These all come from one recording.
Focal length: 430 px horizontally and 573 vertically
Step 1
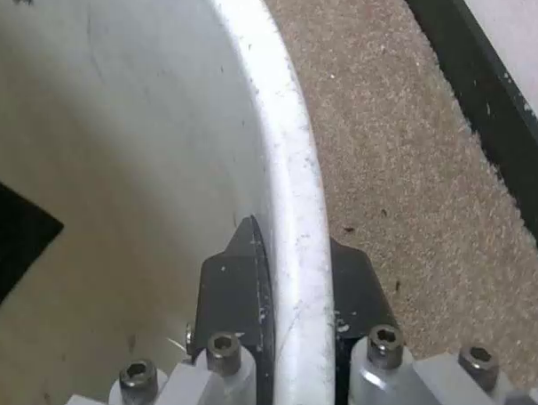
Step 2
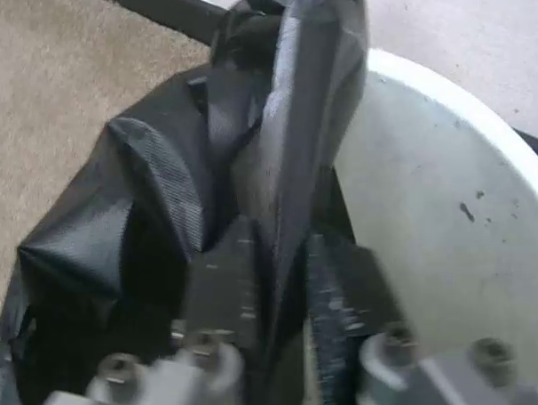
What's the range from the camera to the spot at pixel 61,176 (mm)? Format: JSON {"value_mm": 577}
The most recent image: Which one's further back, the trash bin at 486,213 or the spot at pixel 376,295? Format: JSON {"value": "trash bin at 486,213"}
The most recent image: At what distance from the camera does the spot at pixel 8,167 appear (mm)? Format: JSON {"value_mm": 591}
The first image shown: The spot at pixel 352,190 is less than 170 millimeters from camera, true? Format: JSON {"value": false}
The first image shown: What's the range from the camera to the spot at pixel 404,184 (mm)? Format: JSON {"value_mm": 418}
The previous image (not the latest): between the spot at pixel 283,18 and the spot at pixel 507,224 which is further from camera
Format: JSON {"value": "spot at pixel 283,18"}
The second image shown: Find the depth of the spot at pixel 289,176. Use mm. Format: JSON {"value_mm": 120}
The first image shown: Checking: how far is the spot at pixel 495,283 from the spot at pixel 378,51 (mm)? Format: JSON {"value_mm": 220}
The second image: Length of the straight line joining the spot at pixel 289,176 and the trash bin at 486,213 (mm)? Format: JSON {"value_mm": 150}
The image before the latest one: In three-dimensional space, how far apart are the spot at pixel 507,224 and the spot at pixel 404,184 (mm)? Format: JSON {"value_mm": 91}
